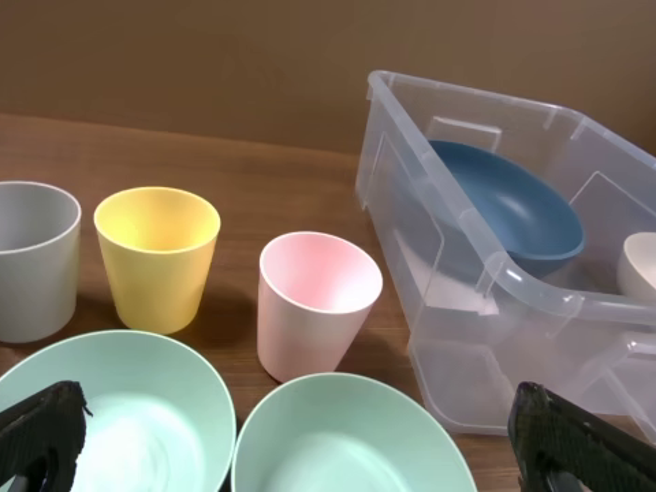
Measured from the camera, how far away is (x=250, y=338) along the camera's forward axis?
32.0cm

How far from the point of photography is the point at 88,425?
237 millimetres

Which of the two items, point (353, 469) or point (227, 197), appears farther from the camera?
point (227, 197)

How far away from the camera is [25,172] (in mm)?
421

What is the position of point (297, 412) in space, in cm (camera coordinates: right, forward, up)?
(-1.8, 24.7, -9.3)

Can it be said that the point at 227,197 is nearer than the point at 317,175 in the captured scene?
Yes

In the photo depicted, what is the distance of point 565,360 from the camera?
25.4 centimetres

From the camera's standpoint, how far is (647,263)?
427 mm

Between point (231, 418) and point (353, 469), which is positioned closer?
point (231, 418)

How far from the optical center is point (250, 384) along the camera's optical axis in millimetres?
288

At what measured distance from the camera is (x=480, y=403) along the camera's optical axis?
0.956 ft

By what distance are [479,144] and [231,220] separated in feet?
0.950

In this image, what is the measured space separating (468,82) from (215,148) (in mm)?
352

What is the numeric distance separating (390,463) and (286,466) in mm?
59

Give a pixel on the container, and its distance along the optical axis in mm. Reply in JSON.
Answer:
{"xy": [462, 369], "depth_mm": 290}

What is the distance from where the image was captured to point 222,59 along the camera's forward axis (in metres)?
0.531

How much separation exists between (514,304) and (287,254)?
0.451ft

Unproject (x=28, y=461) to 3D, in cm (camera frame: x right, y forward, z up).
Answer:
(-5.2, 7.3, -3.7)
